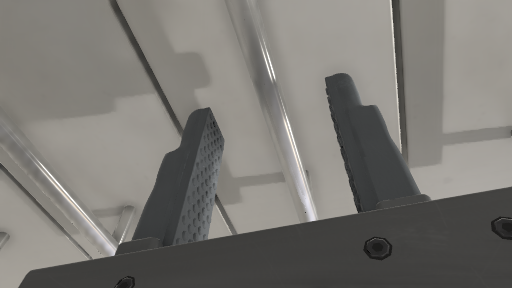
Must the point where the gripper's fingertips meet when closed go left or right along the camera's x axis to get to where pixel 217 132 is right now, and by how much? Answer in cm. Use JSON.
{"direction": "left", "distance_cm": 2.4}

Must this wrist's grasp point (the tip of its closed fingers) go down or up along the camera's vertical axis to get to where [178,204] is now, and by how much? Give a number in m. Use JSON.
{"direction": "down", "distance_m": 0.034}

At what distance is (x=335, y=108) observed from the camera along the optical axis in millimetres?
122

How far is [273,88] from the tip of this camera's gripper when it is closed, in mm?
11

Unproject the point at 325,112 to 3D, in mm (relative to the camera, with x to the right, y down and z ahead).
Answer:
(42, -19, 205)

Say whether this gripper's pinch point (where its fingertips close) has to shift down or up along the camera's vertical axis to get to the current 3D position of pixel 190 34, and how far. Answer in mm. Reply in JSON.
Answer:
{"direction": "up", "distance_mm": 42}

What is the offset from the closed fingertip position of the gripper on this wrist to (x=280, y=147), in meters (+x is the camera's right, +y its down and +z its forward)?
(0.005, 0.017, 0.013)

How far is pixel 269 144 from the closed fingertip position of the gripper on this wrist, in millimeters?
68

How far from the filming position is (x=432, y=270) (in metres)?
0.054

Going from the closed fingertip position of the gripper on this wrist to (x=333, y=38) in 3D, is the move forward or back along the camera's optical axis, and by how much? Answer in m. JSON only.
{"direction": "forward", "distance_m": 0.024}

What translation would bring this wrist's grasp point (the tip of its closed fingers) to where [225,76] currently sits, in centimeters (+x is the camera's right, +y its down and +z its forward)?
(-2.4, -2.3, 3.9)

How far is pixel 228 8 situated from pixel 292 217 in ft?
0.570

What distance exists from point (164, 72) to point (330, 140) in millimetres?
108

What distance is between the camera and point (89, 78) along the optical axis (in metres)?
0.195

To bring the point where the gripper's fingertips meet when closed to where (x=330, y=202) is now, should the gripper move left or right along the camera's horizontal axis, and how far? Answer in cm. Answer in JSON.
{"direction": "right", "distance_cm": 4.8}

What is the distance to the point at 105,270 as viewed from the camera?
7.5 cm

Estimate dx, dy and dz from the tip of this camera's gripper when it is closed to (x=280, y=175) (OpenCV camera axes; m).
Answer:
(0.010, 0.037, 0.082)

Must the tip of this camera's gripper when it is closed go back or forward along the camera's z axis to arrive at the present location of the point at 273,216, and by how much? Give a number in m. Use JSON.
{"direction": "forward", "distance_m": 0.108}

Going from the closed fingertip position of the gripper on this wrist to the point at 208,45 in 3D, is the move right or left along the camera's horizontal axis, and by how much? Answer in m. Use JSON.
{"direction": "left", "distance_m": 0.032}

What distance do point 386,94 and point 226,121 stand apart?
0.312 ft
